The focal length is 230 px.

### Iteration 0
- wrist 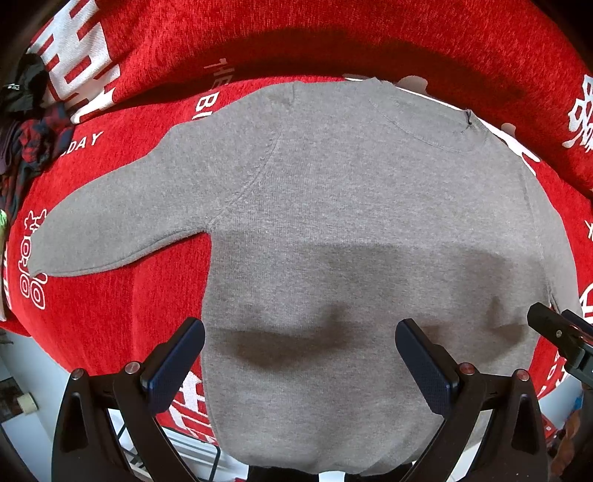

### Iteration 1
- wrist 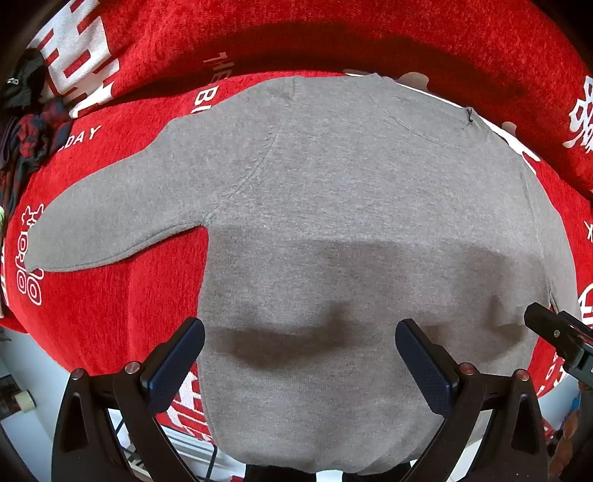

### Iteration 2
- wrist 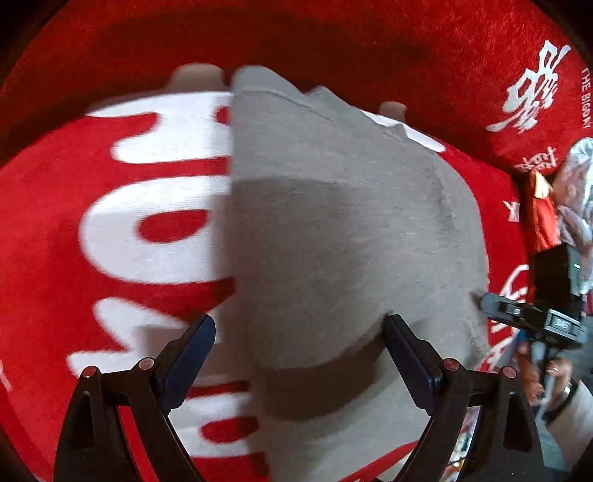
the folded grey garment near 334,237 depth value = 4.8in.
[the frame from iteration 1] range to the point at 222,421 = 6.7in.
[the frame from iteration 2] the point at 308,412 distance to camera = 4.3in.
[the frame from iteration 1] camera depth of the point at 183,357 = 3.3in.
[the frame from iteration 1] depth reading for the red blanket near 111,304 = 8.1in.
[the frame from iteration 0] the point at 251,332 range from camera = 7.0in.
